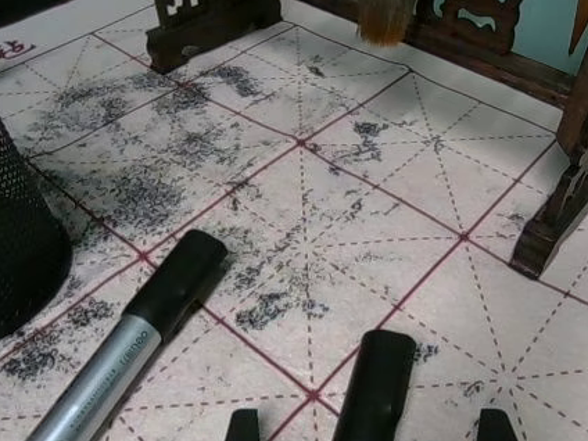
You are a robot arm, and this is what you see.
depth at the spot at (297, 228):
9.7 inches
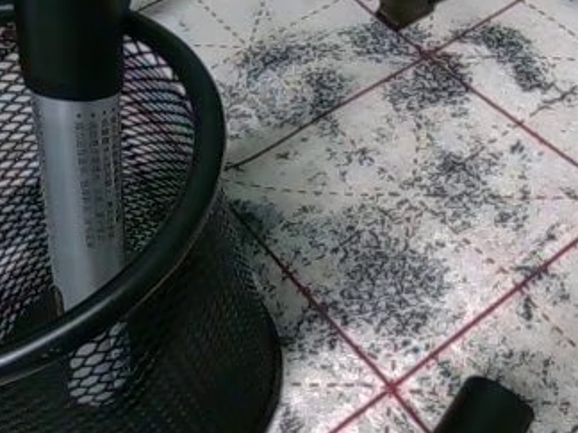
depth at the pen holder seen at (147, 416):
5.6 inches
